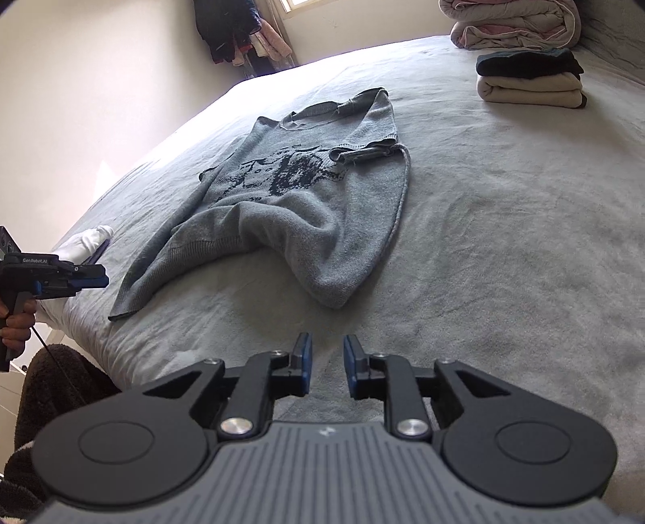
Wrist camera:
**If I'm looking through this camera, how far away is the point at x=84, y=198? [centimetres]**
132.0 cm, roughly.

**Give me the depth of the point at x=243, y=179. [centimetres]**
45.0 cm from the camera.

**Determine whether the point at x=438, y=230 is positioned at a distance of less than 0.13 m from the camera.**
nope

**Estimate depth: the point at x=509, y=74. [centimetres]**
I'd say 31.8 cm.

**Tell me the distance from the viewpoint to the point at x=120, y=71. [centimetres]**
Depth: 135.2 cm.

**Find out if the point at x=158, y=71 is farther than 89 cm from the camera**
yep

